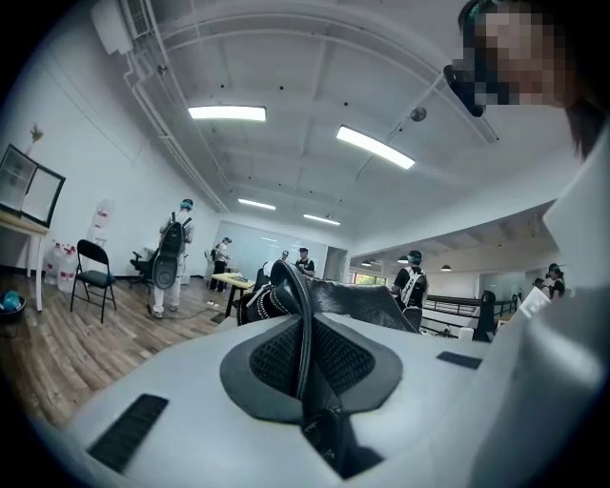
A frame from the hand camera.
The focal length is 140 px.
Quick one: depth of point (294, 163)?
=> 3.54 m
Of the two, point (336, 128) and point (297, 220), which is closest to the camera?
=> Point (336, 128)
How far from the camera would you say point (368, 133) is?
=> 2.21 m
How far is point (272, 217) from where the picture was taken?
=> 5.55 m
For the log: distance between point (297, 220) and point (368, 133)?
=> 3.98 m
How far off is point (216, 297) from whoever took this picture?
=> 2.99 m
